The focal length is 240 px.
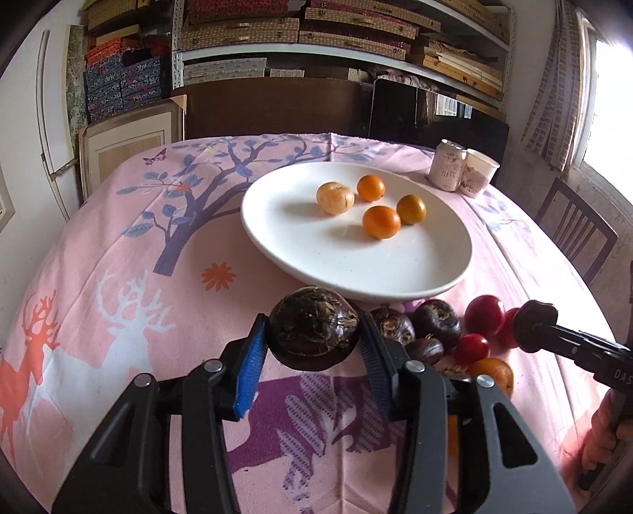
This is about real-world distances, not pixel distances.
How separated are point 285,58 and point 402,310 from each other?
1.24 m

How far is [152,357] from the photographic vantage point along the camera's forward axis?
14.3 cm

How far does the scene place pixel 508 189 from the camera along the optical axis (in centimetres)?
117.9

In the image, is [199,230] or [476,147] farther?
[476,147]

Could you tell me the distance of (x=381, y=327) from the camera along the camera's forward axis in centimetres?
16.2

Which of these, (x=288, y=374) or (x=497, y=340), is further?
(x=497, y=340)

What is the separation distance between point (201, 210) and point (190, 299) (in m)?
0.14

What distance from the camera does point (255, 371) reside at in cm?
9.0

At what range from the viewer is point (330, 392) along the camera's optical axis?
146 millimetres

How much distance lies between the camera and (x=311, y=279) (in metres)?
0.17

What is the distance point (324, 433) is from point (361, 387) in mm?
42

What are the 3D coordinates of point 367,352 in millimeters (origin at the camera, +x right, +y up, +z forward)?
(24, -41, 102)

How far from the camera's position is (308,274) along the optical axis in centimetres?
16.7

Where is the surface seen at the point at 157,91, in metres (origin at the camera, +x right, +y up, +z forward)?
(-0.772, 0.839, 0.802)

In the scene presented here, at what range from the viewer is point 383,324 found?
0.536 feet

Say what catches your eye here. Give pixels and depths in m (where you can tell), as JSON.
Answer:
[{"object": "wooden chair", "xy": [573, 233]}, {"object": "pale yellow fruit", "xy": [335, 197], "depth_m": 0.260}, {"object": "cherry tomato", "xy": [470, 348], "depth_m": 0.152}, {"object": "pink patterned cloth", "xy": [118, 316], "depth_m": 0.158}, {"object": "white plate", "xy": [395, 276], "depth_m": 0.217}, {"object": "dark brown water chestnut", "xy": [314, 325]}]

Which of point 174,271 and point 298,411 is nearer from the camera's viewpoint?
point 298,411

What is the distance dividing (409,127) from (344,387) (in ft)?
3.98
